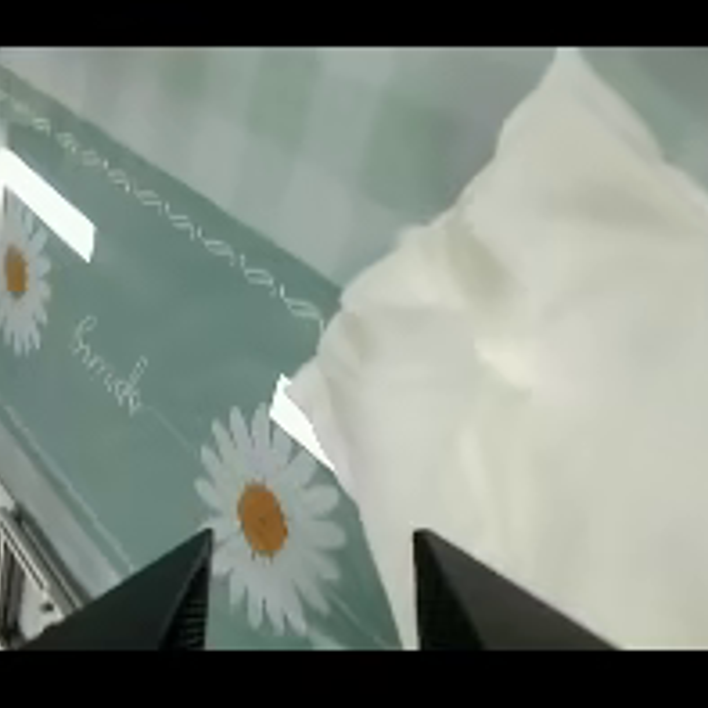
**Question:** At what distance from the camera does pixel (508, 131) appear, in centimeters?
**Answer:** 27.1 centimeters.

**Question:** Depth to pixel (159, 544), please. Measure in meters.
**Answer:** 0.483 meters.

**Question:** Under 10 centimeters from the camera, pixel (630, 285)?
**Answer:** No.

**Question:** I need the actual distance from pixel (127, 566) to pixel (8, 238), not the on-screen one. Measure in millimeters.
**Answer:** 269 millimeters.

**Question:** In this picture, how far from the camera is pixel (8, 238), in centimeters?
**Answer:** 61.4 centimeters.

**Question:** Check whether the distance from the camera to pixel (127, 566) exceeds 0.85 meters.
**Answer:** No.

